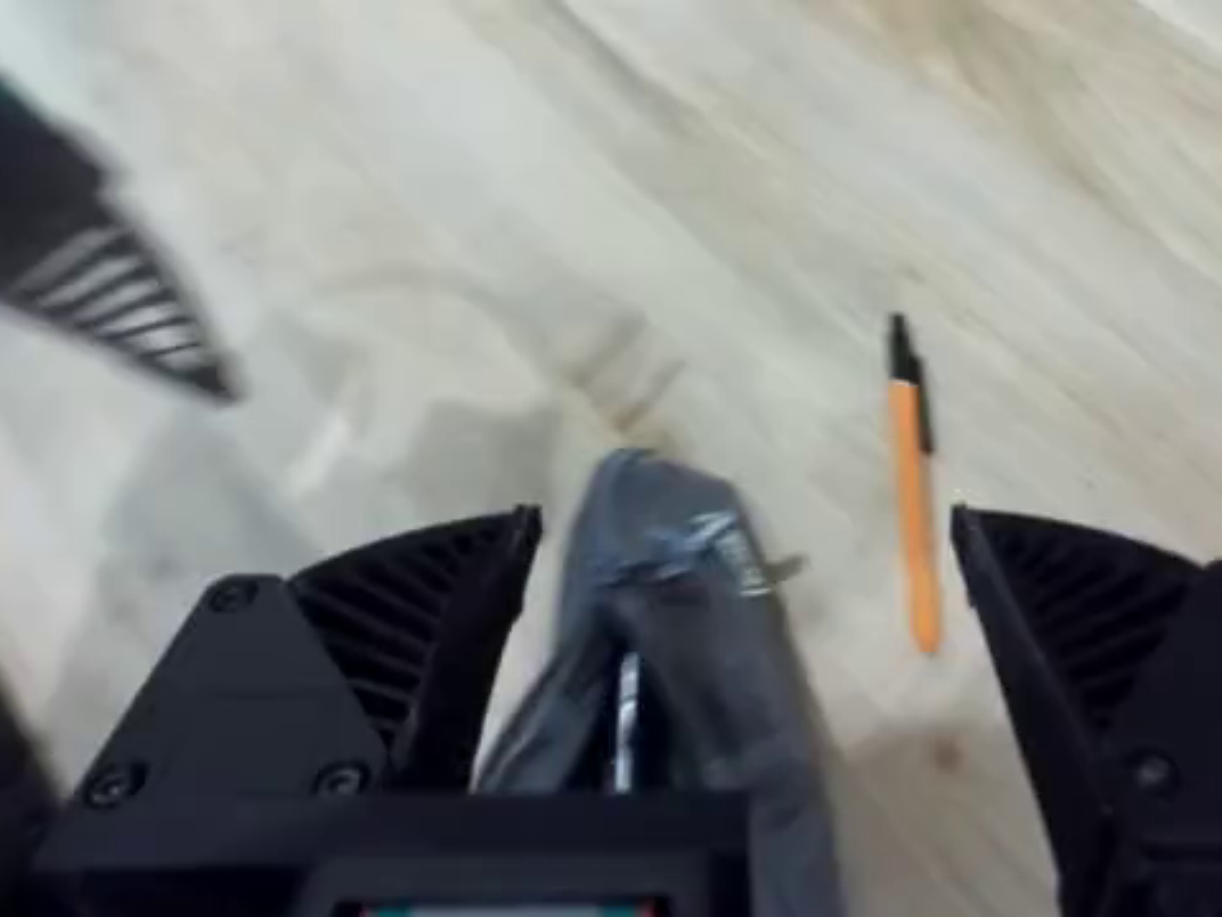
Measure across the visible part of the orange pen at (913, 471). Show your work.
True size ≈ 14.8 cm
Edge pixels: (900, 313), (930, 653)
Size in pixels = √((930 − 900)² + (653 − 313)²) = 341 px
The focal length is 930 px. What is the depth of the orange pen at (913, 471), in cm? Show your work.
Distance from the camera = focal length × true size ÷ size in pixels = 930 × 14.8 ÷ 341 = 40.4 cm
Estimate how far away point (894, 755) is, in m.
0.36
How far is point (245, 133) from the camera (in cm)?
51.6
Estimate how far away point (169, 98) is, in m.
0.53
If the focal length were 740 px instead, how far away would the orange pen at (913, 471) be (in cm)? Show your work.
Distance from the camera = focal length × true size ÷ size in pixels = 740 × 14.8 ÷ 341 = 32.1 cm
